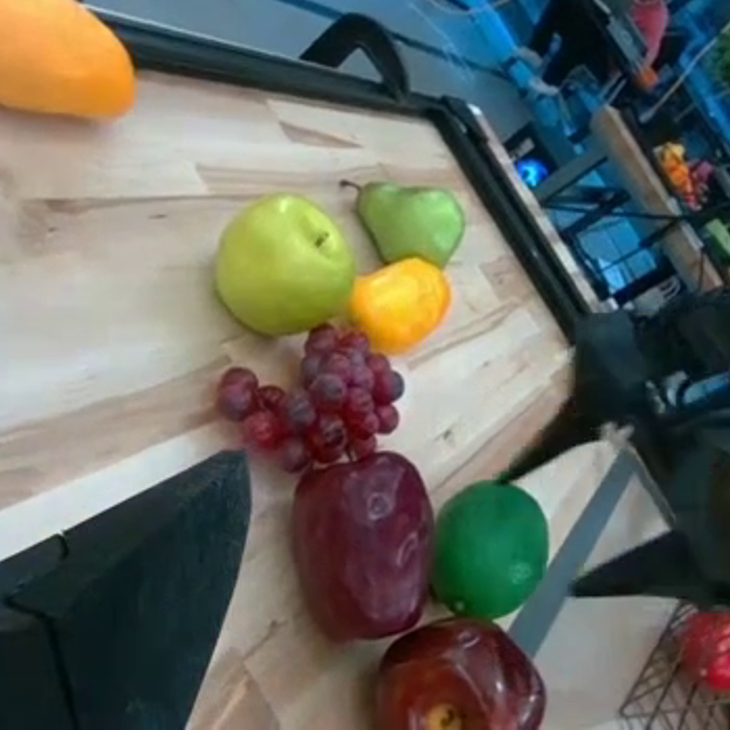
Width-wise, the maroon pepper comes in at 65 mm.
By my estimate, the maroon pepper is 298 mm from the camera.
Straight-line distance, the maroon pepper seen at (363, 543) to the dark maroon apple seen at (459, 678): 71 mm.
